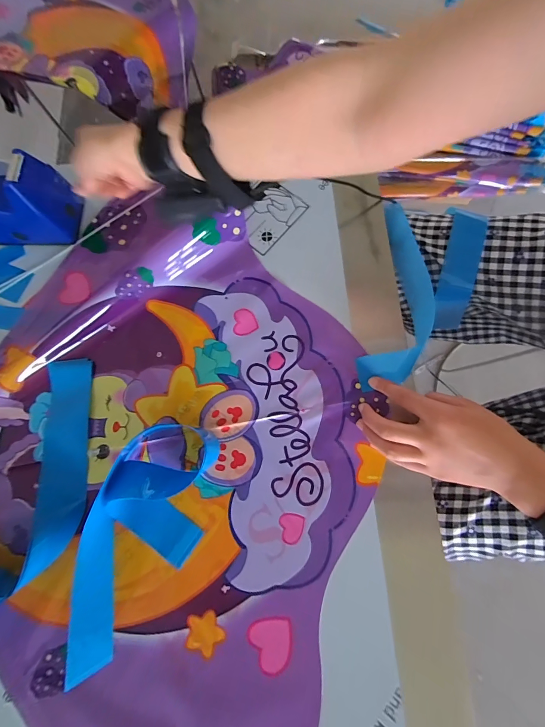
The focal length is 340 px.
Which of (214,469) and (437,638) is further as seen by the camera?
(437,638)

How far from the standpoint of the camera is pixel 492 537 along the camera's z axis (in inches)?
14.26

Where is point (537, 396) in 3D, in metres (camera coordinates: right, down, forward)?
(0.335, 0.039, 0.407)

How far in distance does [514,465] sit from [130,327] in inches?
16.48

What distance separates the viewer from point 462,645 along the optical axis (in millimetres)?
793

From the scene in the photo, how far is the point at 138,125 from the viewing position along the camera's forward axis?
282mm

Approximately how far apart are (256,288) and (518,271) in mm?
313

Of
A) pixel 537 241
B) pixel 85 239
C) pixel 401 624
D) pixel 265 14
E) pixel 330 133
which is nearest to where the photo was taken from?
pixel 330 133

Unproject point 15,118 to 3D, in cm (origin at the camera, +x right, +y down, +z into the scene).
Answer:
(-53.2, -51.6, 70.4)

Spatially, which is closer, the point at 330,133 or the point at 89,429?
the point at 330,133

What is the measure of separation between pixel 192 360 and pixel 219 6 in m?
1.499

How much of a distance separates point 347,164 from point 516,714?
1.150m

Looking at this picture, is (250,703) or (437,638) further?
(437,638)

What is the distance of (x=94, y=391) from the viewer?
404 mm

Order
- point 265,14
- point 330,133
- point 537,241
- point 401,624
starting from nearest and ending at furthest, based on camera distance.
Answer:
point 330,133
point 537,241
point 401,624
point 265,14

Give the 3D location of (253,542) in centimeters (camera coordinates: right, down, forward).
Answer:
(-1.6, 17.8, 37.1)

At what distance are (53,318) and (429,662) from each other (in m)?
0.959

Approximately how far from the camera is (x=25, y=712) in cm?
35.1

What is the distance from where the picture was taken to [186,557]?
14.34 inches

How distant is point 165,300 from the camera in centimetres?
41.3

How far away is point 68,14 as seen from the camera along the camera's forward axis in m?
0.551

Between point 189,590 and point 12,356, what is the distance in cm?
31.8

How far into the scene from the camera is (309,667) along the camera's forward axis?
35.9 centimetres
